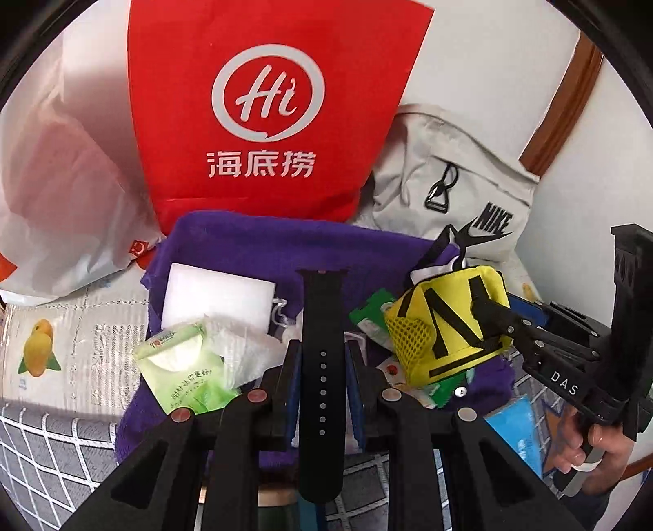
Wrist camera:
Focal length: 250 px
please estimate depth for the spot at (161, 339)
~13 centimeters
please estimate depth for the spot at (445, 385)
~20 centimeters
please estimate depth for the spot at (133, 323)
~18 centimeters
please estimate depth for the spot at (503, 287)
~16 centimeters
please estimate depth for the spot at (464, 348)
~16 centimeters
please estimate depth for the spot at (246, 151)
~18 centimeters
